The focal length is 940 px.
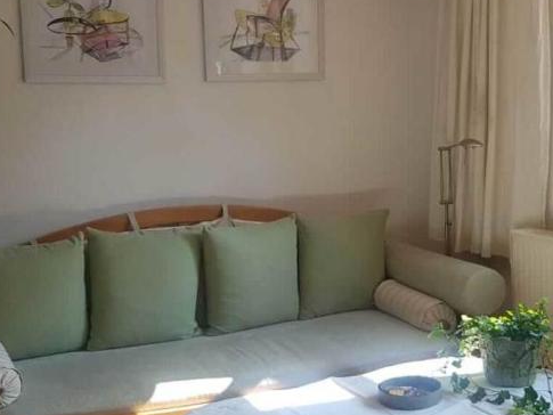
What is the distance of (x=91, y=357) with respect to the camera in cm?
389

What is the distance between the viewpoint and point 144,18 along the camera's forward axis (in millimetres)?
4465

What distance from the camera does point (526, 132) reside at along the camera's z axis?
14.0 feet

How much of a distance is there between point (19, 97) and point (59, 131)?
0.23 meters

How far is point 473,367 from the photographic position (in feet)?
10.6

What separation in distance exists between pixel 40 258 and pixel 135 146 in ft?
2.66

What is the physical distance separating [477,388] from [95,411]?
138 centimetres

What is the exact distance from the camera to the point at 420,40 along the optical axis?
5.01 metres

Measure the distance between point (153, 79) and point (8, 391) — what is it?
172cm

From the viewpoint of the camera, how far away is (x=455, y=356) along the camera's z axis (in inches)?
145

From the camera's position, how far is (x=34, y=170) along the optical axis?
436 centimetres

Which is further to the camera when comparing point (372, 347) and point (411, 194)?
point (411, 194)

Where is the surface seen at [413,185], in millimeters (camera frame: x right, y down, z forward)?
(744, -121, 5070)

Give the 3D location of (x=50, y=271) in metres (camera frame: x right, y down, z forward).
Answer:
(-0.92, 0.27, 3.93)

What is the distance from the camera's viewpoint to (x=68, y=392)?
11.5 ft

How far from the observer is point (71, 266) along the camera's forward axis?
3986mm

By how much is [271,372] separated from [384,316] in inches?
32.0

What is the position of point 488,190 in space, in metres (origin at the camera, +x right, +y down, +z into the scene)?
(1.03, -0.08, 4.50)

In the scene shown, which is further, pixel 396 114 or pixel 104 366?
pixel 396 114

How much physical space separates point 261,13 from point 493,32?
114 cm

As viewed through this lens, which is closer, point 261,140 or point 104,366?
point 104,366
